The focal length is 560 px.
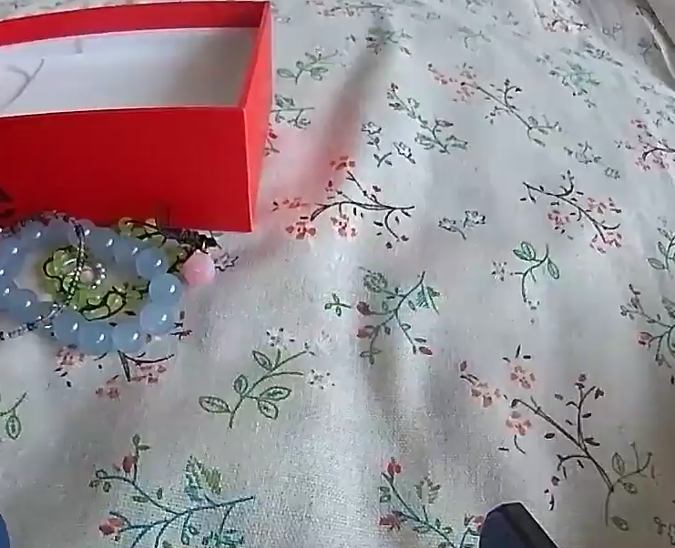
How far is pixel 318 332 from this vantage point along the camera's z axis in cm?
19.4

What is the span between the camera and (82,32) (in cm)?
23.1

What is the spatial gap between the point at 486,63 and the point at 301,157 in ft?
0.52

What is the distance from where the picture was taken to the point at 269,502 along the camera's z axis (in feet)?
0.48

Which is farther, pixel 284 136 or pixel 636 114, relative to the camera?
pixel 636 114

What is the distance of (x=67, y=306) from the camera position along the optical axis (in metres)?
0.18

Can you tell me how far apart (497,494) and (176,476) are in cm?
9.7

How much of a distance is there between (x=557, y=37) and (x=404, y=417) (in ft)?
1.22

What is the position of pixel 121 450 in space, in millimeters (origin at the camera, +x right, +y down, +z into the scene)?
(-62, 50, 147)

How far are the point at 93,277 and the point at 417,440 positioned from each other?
0.13m

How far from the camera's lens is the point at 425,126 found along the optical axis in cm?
27.5

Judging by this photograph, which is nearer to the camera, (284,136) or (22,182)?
(22,182)

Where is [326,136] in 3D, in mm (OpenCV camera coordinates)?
(-4, -65, 259)

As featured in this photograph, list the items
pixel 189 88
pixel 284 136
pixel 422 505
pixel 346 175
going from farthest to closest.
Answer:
pixel 284 136
pixel 346 175
pixel 189 88
pixel 422 505

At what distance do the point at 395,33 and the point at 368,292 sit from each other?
0.657 ft

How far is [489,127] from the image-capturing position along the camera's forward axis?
0.28 m

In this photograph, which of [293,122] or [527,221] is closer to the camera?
[527,221]

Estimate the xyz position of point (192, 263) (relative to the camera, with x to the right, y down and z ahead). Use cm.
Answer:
(-5.2, -0.4, 19.7)

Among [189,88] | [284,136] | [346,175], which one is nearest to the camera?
[189,88]

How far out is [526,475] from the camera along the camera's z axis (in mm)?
165

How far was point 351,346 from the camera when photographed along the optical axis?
19.2cm

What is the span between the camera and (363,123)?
26.2 centimetres

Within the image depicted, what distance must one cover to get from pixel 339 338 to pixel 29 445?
10.9cm
